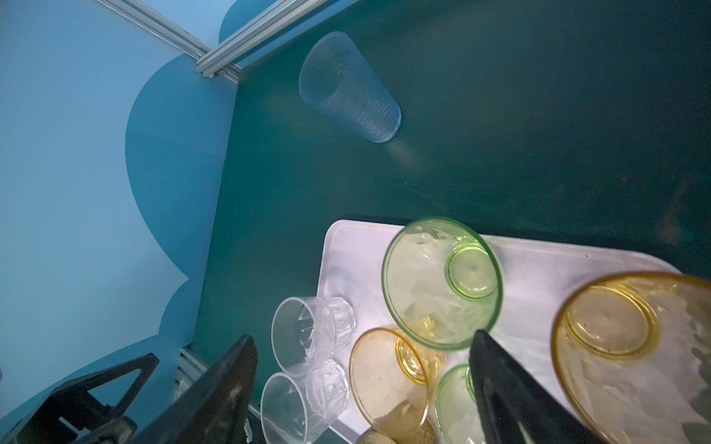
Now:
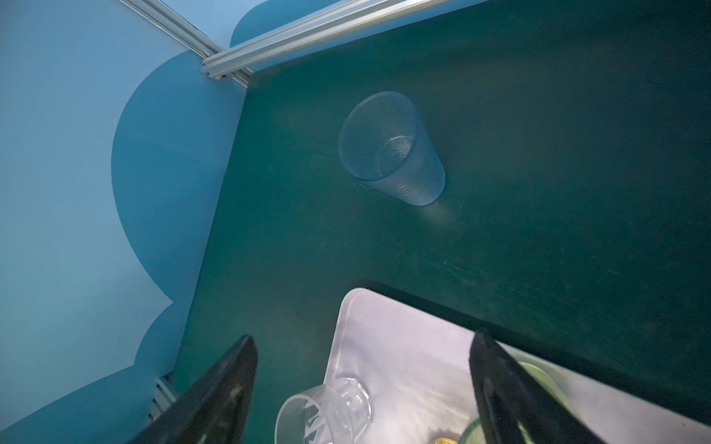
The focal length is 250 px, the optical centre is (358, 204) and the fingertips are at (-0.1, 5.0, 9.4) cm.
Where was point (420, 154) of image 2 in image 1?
[355, 67]
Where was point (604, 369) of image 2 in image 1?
[529, 231]
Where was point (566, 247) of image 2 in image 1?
[495, 144]
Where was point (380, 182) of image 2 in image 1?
[329, 104]
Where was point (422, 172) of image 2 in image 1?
[362, 88]
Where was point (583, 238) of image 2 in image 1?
[508, 133]
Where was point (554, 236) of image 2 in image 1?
[486, 138]
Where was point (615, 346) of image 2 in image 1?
[536, 212]
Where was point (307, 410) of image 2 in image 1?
[302, 322]
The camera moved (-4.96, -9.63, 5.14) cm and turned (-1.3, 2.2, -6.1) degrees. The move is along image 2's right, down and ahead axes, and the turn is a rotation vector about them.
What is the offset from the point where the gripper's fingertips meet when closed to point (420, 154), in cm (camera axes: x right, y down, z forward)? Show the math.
Match in image 1: (355, 67)
Lens distortion: small, but non-square pixels can throw off triangulation
Depth ≈ 22.4 cm
Right of the camera ≈ 5.5 cm
Down from the camera ≈ -4.2 cm
Offset = (right, down, depth) − fingertips = (5.5, -4.2, 22.4) − (-0.1, 5.0, 9.4) = (5.6, -9.2, 13.0) cm
Is that point where the fingertips would close? no
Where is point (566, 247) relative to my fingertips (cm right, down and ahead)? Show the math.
Match in image 1: (495, 144)
Lens distortion: small, but non-square pixels can throw off triangulation
Depth ≈ 25.0 cm
Right of the camera ≈ 20.8 cm
Down from the camera ≈ 4.1 cm
Offset = (right, down, depth) − fingertips = (20.8, 4.1, 25.0) − (-0.1, 5.0, 9.4) = (20.9, -0.9, 15.6) cm
Is that point where the fingertips would close? no
